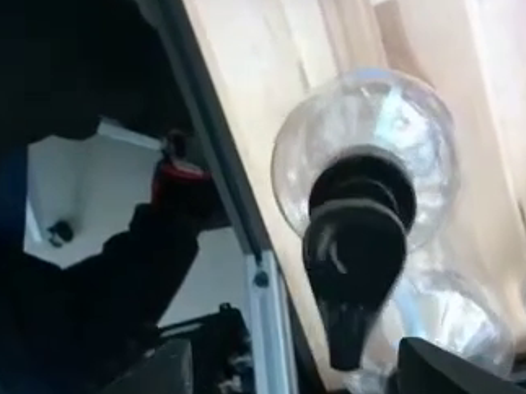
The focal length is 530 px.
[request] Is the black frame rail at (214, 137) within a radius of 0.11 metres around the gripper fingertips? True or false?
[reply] False
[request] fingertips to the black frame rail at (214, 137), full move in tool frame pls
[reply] 0.038 metres left, 0.022 metres up, 0.239 metres forward
